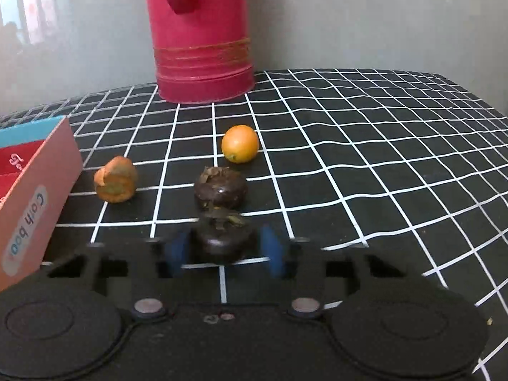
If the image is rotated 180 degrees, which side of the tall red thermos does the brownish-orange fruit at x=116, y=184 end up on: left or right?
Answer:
right
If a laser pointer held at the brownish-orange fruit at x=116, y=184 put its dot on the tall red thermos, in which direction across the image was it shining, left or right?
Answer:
right
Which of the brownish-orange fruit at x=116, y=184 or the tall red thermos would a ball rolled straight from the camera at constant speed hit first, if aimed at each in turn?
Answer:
the brownish-orange fruit
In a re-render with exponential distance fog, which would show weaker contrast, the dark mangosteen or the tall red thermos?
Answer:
the tall red thermos
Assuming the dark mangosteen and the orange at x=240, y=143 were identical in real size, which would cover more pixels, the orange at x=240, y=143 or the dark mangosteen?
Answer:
the dark mangosteen
